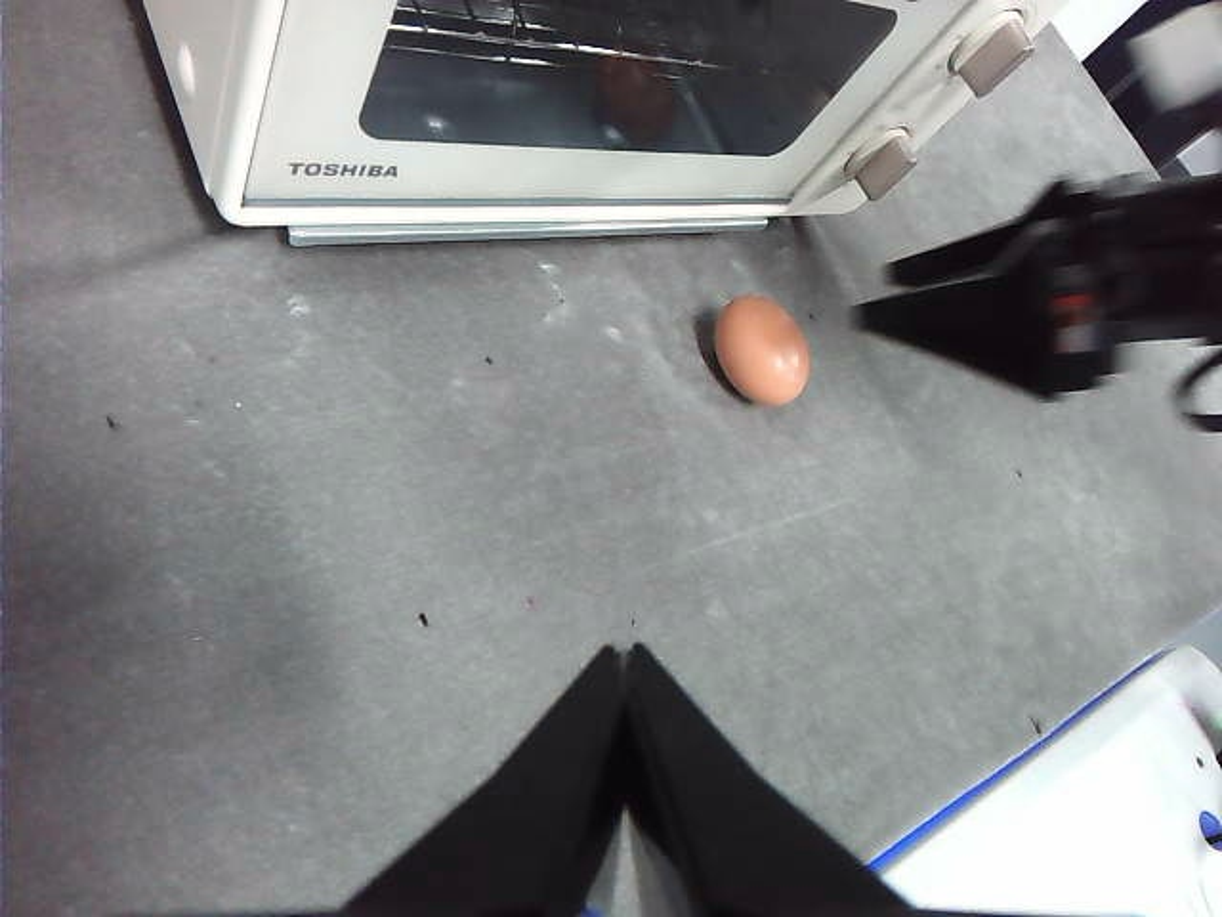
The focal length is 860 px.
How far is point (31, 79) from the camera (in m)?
0.341
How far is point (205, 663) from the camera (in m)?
0.278
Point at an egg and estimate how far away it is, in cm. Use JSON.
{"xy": [762, 352], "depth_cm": 43.9}
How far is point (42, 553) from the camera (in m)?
0.270
